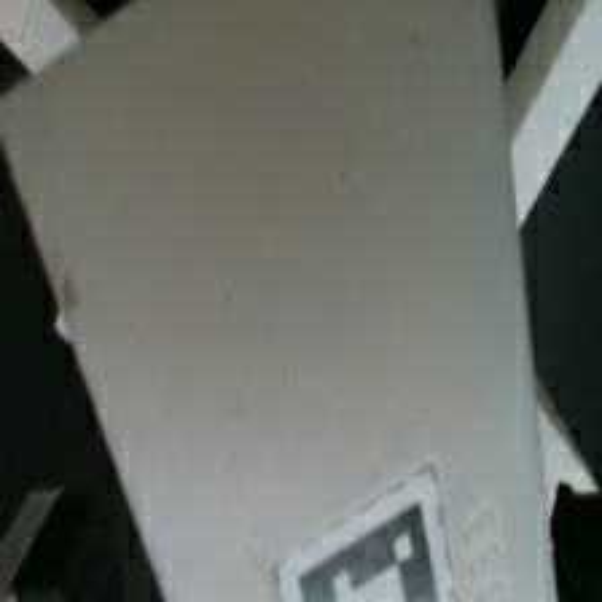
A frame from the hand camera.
(1) Find the depth of point (219, 552). Report lengths in mm. No need to be exact. Format: JSON
Solution: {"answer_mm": 66}
(2) Identify whichever of point (361, 501) and point (4, 382) lies farther from the camera. Format: JSON
Solution: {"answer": "point (4, 382)"}
(3) For point (348, 224) and point (52, 358), which is farther from the camera? Format: JSON
Solution: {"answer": "point (52, 358)"}
(4) Point (219, 552) from point (52, 358), distance? Report lengths in mm. No need to be exact. Format: JSON
Solution: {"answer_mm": 220}
(5) Tell me how far into the scene point (404, 159) sits, measured from the camera. Report lengths in mm. No need to be exact. Format: JSON
Solution: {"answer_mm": 55}
(6) Where along the depth axis is point (530, 546), counting from the camera? Report lengths in mm. No need to be exact. Format: JSON
Solution: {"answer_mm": 68}
